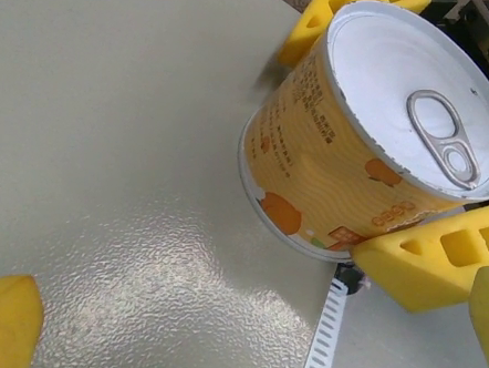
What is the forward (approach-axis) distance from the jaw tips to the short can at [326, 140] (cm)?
I'd say 4.1cm.

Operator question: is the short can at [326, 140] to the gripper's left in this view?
Nope.

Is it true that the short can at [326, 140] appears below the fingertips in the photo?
Nope.

